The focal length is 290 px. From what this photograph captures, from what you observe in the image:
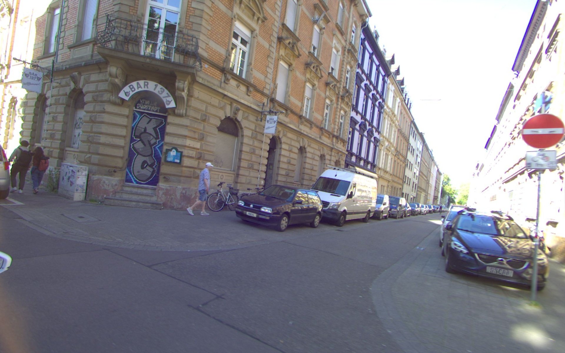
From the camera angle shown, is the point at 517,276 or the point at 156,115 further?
the point at 156,115

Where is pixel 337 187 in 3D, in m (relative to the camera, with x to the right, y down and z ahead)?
(2.77, 0.15, 14.84)

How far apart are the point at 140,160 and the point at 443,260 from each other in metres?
10.3

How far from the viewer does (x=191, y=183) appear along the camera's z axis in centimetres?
1065

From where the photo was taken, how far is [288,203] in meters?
9.63

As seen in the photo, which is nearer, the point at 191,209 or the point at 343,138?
the point at 191,209

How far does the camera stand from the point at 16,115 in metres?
14.2

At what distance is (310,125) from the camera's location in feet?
59.9

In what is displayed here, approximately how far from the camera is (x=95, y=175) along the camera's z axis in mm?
9607

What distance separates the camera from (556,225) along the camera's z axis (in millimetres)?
11800

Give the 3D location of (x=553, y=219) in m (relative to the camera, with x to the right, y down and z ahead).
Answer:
(10.96, 1.39, 11.79)

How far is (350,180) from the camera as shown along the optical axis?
46.2ft

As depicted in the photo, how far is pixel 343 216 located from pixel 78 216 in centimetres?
999

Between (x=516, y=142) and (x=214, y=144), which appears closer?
(x=214, y=144)

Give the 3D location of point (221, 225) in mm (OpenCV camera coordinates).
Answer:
(-1918, 1203, 8919)

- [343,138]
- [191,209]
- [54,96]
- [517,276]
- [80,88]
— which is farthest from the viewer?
[343,138]

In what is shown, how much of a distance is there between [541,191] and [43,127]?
24.0 m

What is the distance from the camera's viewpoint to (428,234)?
16.0 m

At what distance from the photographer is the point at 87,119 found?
10.1 m

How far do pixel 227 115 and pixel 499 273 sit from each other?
9959mm

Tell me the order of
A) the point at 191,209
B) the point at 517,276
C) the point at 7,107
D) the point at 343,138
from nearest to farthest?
the point at 517,276 → the point at 191,209 → the point at 7,107 → the point at 343,138

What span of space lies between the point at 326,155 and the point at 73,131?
14.9 m

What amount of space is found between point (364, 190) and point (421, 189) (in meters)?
64.4
